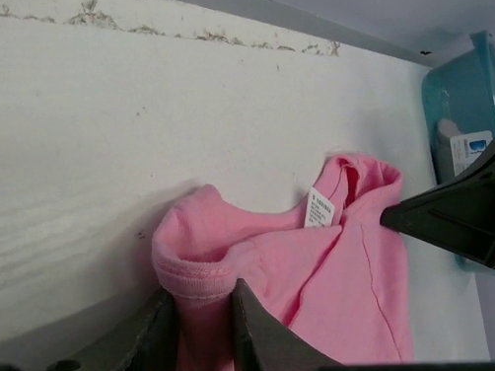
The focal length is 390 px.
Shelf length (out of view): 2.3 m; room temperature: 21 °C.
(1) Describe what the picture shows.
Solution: A close-up view shows pink fabric with a white printed tag against a pale surface, with dark gripper parts at the bottom and right and a teal container at the upper right.
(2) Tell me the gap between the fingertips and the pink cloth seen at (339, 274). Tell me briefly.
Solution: Roughly 4.6 in.
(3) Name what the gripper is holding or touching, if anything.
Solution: The gripper is touching a pink piece of fabric with a small white tag.
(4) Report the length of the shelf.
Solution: 2.3 m
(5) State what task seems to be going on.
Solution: The gripper seems to be picking up or handling a pink piece of fabric on a pale surface.
